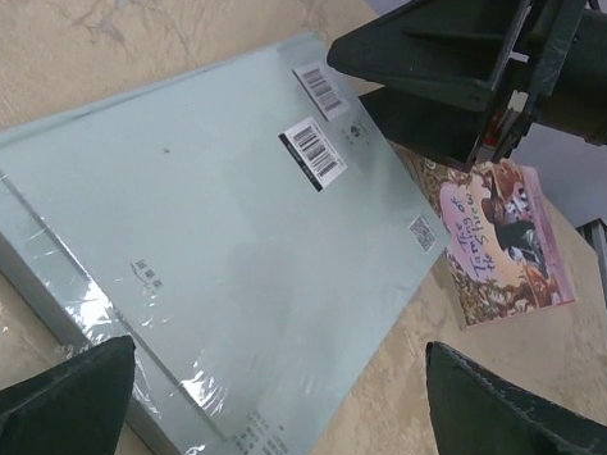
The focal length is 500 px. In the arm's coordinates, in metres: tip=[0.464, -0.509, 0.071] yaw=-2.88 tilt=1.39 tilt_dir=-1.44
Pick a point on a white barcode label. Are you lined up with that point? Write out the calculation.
White barcode label: at (315, 76)
Where the gripper would land if it went straight down: (222, 378)
Offset right in the image ≈ 0.040 m
Offset up in the image ≈ 0.175 m
Image right, in the arm's axes = (cos(yaw), sin(yaw)) = (cos(-2.88), sin(-2.88)) = (-0.966, -0.259)
Image up, in the arm's axes = (-sin(yaw), cos(yaw)) = (0.259, -0.966)
Move = offset right × image right + offset up × image up = 0.040 × (-0.966, -0.259) + 0.175 × (0.259, -0.966) = (0.007, -0.179) m
Goal = tip + move = (0.464, -0.509) + (0.007, -0.179) = (0.471, -0.688) m
Length of the move = √(0.007² + (-0.179)²) = 0.179 m
Lined up (within 0.02 m)? 0.179 ≥ 0.02, so no
